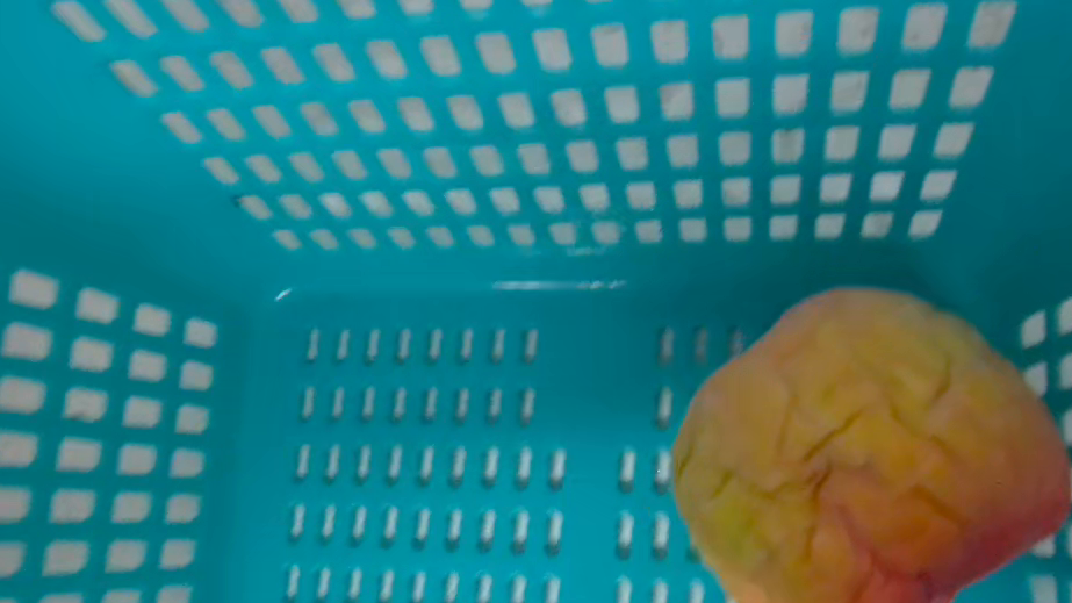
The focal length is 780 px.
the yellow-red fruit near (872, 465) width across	63 millimeters.
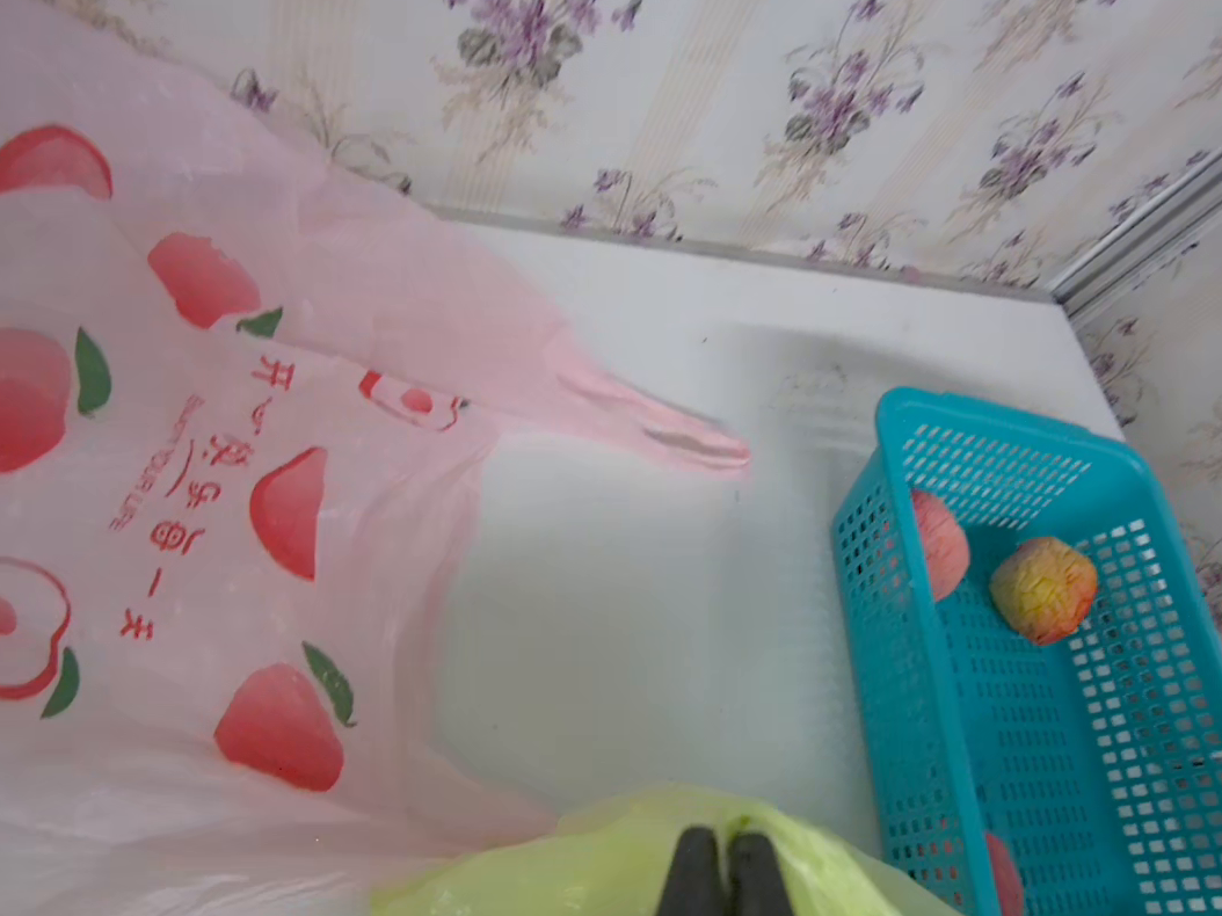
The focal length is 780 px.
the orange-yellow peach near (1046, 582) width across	67 millimeters.
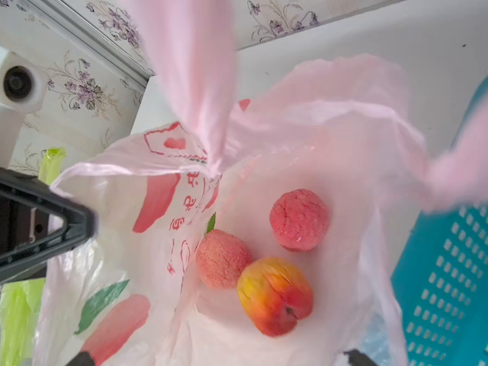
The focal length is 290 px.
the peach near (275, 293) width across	63 millimeters.
